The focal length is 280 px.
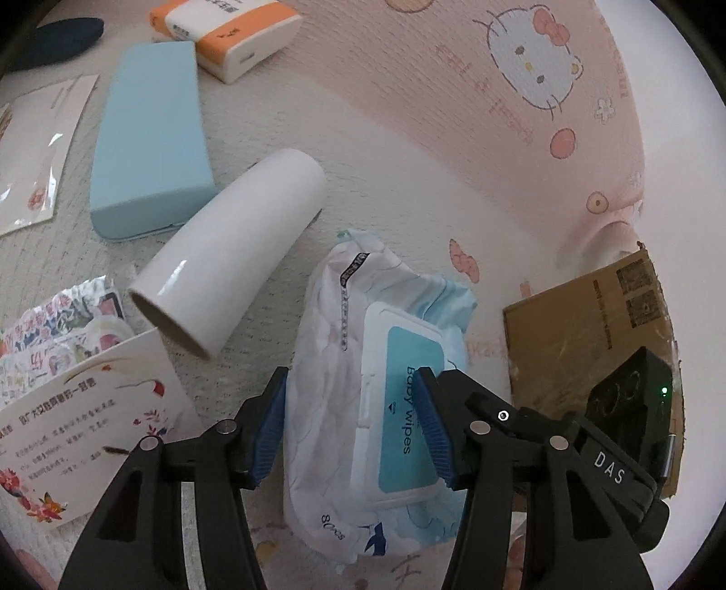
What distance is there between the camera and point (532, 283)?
407 millimetres

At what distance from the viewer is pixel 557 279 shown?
501mm

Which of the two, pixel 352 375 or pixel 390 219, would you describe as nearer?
pixel 352 375

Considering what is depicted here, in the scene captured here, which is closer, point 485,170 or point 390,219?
point 390,219

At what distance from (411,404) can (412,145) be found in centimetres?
28.5

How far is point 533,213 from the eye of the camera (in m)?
0.422

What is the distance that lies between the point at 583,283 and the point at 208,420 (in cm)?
31.9

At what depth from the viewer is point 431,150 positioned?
12.12 inches

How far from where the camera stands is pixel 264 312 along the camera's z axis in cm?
12.8

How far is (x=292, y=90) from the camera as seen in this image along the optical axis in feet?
0.623

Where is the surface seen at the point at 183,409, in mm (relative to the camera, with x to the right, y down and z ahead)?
(-60, 37, 77)

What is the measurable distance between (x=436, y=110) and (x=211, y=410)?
0.362 m

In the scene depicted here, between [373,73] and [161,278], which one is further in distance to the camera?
[373,73]

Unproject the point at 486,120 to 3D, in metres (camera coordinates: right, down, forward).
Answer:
(0.171, -0.242, 0.286)

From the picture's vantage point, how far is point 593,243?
0.440 metres

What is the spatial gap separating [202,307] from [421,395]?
0.289 ft

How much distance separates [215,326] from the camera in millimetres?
80

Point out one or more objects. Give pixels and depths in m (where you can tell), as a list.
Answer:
- brown cardboard box [585, 336]: 0.202 m
- white tube [236, 255]: 0.089 m
- orange-and-white box [227, 31]
- pink cartoon-print blanket [453, 113]: 0.275 m
- printed card [82, 422]
- light blue case [150, 145]: 0.083 m
